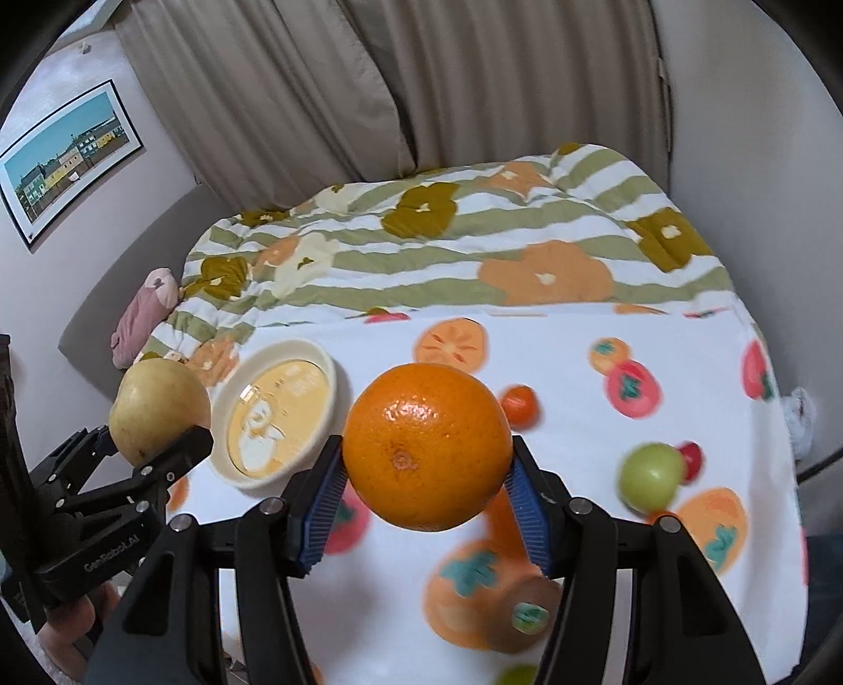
State which way the green apple near (651, 474) must move sideways for it to be horizontally centred in the photo.
Left.
The large orange near (428, 438) narrower than 5 in? True or false?
True.
The green apple near (651, 474): which way does the large orange near (428, 438) have to move to get there, right or left?
Right.
Relative to where the green apple near (651, 474) is, is the large orange near (428, 438) closer to the lens or farther from it?
Closer.
